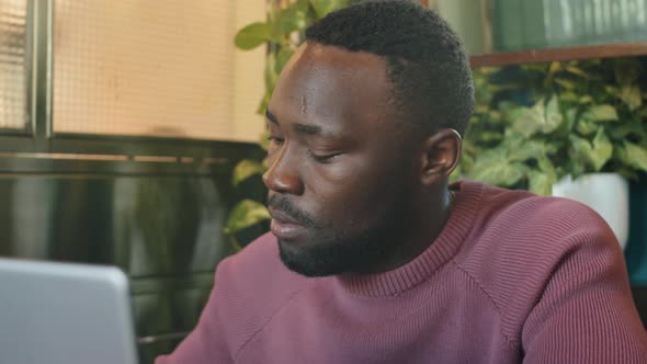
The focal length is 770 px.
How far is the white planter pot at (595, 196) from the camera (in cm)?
203.1
